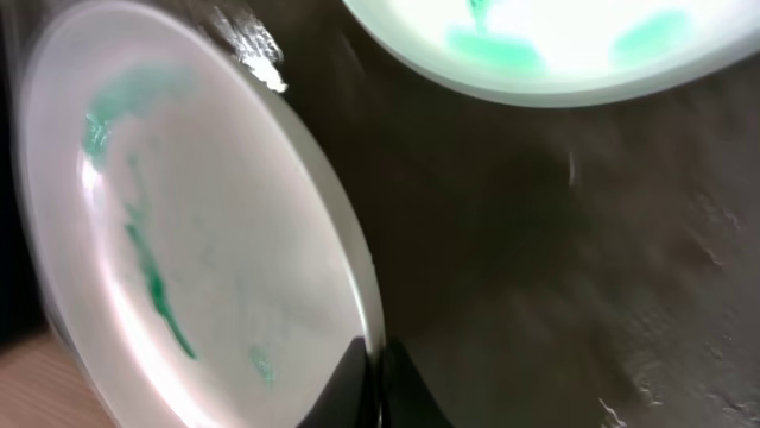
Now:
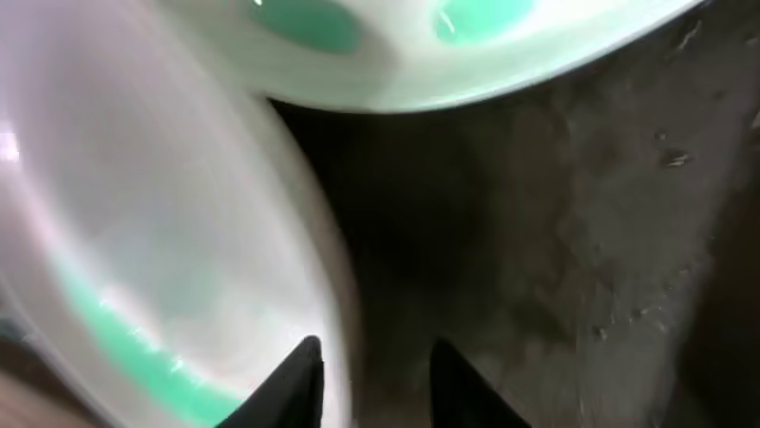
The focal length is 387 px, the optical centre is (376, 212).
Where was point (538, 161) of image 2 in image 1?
[669, 132]
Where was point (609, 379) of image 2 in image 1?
[739, 286]
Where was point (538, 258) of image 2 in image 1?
[674, 199]
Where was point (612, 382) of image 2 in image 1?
[742, 288]
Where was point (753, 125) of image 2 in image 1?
out of view
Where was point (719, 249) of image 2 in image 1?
out of view
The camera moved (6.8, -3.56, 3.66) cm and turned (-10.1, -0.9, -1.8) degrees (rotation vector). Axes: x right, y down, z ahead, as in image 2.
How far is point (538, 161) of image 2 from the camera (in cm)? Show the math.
Same point in image 1: (669, 132)
Lens distortion: small
Without the rotation = (669, 132) rotated by (10.1, 0.9, 1.8) degrees = (698, 66)
Parallax in x = 698 − 538 = 160 px
Pixels from centre = 698 − 376 = 322 px
Depth = (focal length × move right − pixels from centre × move ahead) / parallax = (387 × 6.8 − 322 × 3.66) / 160 = (2631.6 − 1178.52) / 160 = 1453.08 / 160 = 9.1 cm
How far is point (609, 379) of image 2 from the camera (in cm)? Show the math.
Same point in image 1: (739, 286)
Lens distortion: small
Without the rotation = (739, 286) rotated by (10.1, 0.9, 1.8) degrees = (742, 229)
Parallax in y = 229 − 379 = -150 px
Pixels from centre = 229 − 212 = 17 px
Depth = (focal length × move down − pixels from centre × move ahead) / parallax = (387 × (-3.56) − 17 × 3.66) / (-150) = (-1377.72 − 62.22) / (-150) = -1439.94 / (-150) = 9.6 cm
